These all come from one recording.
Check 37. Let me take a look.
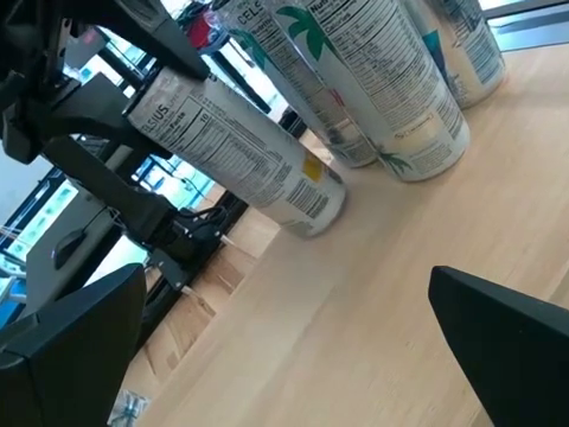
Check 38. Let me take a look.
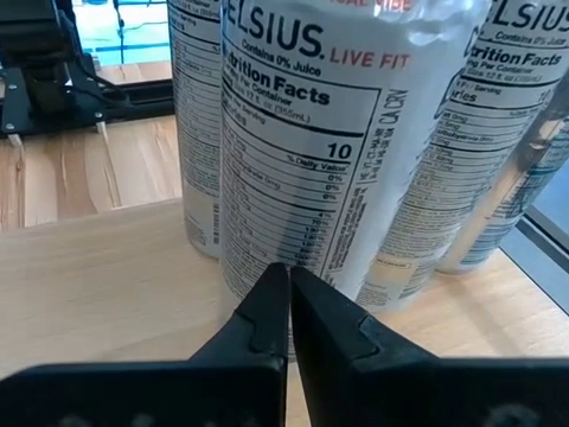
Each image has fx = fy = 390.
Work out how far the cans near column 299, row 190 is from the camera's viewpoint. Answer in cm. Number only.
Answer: 9.6
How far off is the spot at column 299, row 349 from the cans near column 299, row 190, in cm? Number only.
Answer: 3.8
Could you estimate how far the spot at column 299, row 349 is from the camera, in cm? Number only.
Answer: 9.1
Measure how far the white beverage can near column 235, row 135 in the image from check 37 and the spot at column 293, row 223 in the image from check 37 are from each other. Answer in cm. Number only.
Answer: 8.3
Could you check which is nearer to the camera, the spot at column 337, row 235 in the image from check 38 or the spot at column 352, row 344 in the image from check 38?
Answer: spot at column 352, row 344 in the image from check 38
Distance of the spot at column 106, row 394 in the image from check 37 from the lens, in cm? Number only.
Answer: 8.1
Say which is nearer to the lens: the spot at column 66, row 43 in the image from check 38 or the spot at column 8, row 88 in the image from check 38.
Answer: spot at column 66, row 43 in the image from check 38
